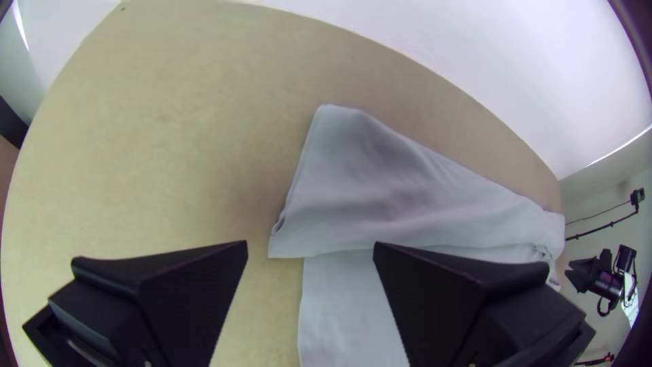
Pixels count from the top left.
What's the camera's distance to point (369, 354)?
The photo places point (369, 354) at a depth of 14.5 cm.
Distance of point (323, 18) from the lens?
The distance from the camera to point (323, 18) is 24.6 cm.
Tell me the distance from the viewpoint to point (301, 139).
Point (301, 139) sits 18.2 cm from the camera.
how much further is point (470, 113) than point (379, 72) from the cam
Compared with point (379, 72), point (470, 113) is farther from the lens by 5.3 cm.
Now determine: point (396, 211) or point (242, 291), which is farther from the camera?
Comparing point (396, 211) with point (242, 291), the object at greater depth is point (396, 211).
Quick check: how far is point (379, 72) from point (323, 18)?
Point (379, 72) and point (323, 18) sit about 10.5 cm from each other.
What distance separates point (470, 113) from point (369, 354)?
The distance separating point (470, 113) and point (369, 354) is roughly 35.3 cm.
